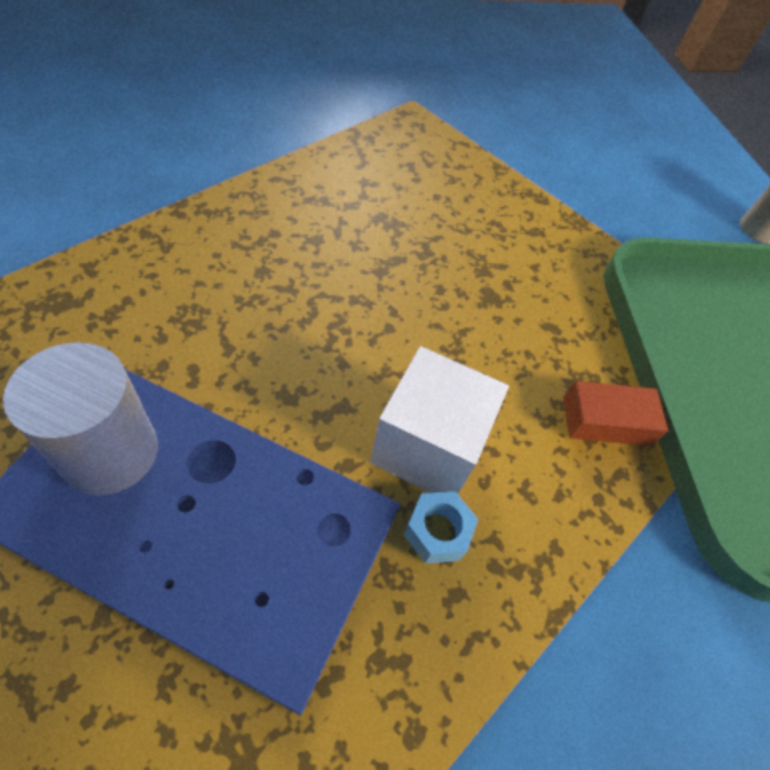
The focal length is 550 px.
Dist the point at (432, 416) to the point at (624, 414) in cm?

13.0

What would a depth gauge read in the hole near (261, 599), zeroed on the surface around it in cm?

0.6

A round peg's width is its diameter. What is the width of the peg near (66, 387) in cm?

4.9

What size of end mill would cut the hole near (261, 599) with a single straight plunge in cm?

0.7

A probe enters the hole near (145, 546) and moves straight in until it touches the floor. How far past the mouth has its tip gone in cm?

0.3

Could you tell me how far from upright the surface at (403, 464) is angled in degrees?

0

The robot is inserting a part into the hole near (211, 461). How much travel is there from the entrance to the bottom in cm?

0.9

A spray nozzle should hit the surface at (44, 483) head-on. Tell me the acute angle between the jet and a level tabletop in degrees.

90

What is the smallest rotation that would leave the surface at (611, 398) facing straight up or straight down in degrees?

0

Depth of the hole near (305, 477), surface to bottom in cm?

0.4

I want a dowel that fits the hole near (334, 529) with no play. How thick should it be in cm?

1.7

